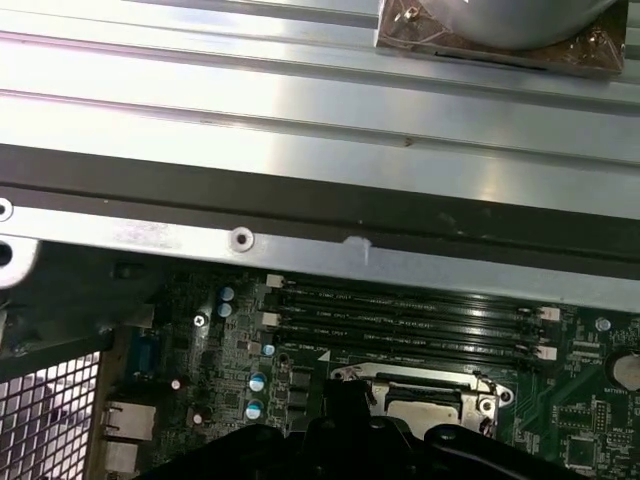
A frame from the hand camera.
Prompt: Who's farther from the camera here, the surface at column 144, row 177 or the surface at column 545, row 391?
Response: The surface at column 545, row 391.

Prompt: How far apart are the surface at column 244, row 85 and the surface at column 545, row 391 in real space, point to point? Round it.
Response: About 26cm.

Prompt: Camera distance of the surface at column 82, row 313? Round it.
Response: About 13cm.

